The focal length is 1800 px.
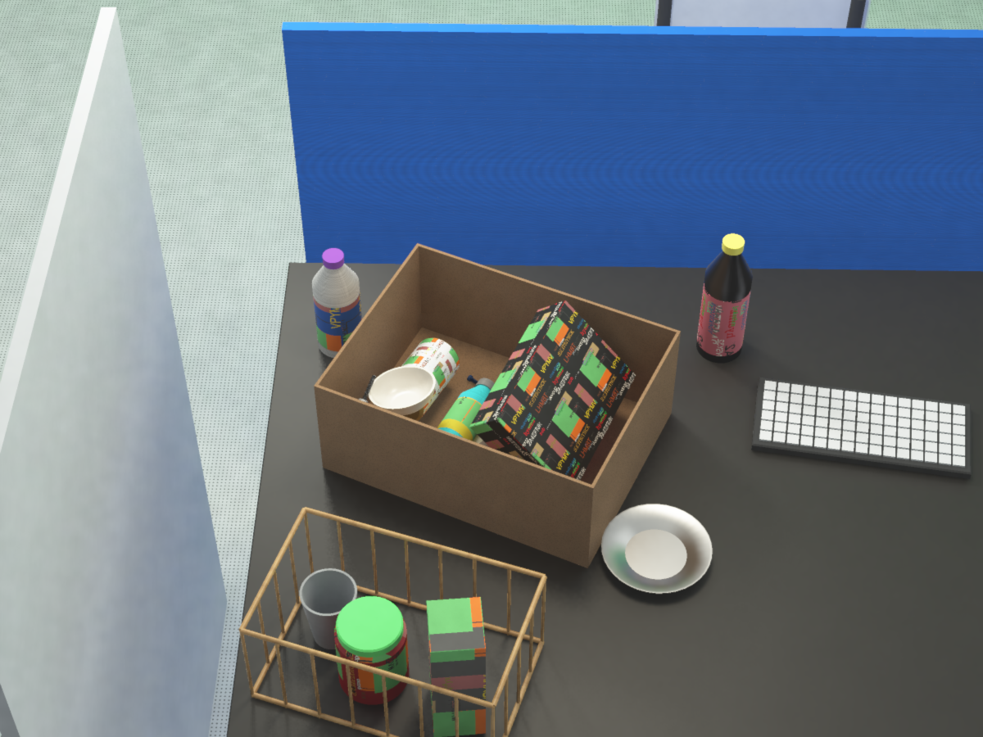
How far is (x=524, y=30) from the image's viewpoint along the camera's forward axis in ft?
8.925

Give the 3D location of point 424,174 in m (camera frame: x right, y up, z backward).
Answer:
(-0.109, 0.316, -2.932)

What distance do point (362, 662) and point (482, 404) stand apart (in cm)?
45.1

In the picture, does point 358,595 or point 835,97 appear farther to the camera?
point 835,97

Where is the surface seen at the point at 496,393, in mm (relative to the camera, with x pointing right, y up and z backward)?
(7, -33, -2372)

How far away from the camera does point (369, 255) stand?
3.069 m

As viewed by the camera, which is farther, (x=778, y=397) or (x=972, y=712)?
(x=778, y=397)

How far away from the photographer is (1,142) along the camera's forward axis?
436.4 cm

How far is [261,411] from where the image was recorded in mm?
3785

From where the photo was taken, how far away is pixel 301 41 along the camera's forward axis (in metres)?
2.736

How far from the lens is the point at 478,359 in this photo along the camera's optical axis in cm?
262.4

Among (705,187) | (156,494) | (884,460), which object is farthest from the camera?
(705,187)

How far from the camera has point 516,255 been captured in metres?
3.063

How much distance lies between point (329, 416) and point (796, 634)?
0.674 meters

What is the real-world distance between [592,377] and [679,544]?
253mm

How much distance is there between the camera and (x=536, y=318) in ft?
8.064

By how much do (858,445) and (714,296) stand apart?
0.288 metres
